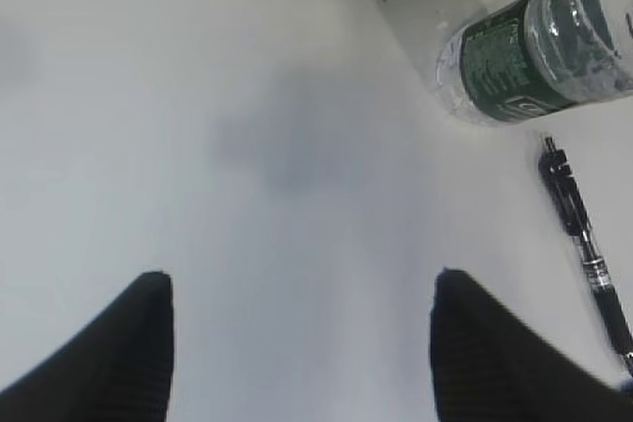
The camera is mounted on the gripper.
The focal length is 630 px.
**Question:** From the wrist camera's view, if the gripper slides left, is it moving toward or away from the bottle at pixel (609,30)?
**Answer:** Away from

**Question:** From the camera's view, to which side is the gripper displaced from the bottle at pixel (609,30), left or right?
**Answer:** Left

